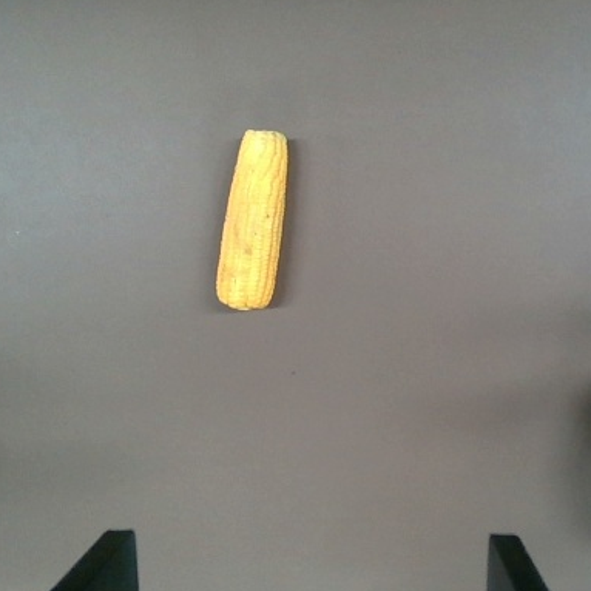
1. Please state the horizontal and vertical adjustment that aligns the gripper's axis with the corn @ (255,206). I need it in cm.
Move the gripper 7.2 cm left and 12.5 cm up.
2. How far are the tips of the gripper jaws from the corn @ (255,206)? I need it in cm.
It measures 38.8 cm.
